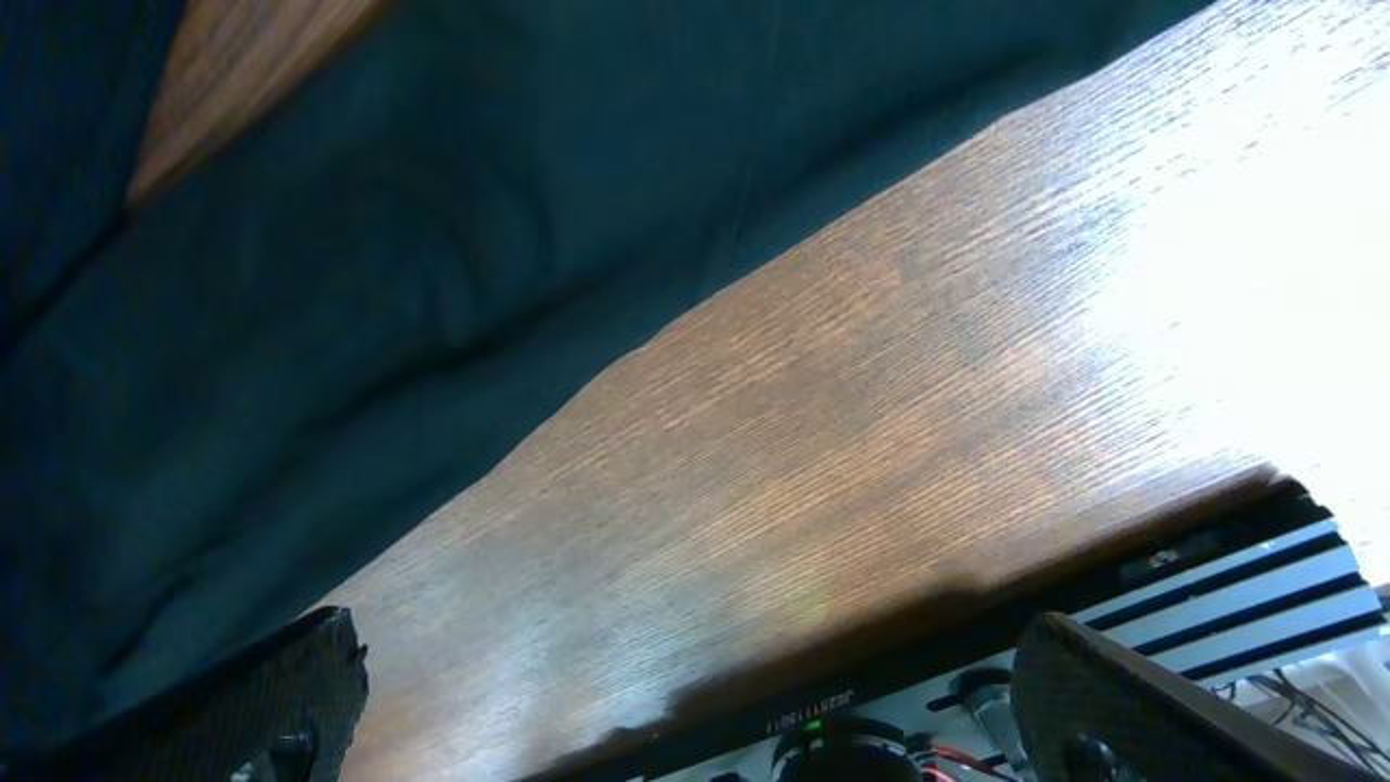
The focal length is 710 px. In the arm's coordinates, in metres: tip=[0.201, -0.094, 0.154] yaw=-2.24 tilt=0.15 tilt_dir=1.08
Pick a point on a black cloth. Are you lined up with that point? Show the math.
Black cloth: at (544, 164)
Going straight down, the gripper lands at: (762, 279)
Offset right in the image ≈ -0.074 m
Offset up in the image ≈ 0.037 m
Image right, in the arm's axes = (cos(yaw), sin(yaw)) = (cos(-2.24), sin(-2.24)) = (-0.620, -0.784)
Image up, in the arm's axes = (-sin(yaw), cos(yaw)) = (0.784, -0.620)
Move = offset right × image right + offset up × image up = -0.074 × (-0.620, -0.784) + 0.037 × (0.784, -0.620) = (0.075, 0.035) m
Goal = tip + move = (0.201, -0.094) + (0.075, 0.035) = (0.276, -0.059) m
Length of the move = √(0.075² + 0.035²) = 0.083 m
Lined up (within 0.02 m)? 0.083 ≥ 0.02, so no
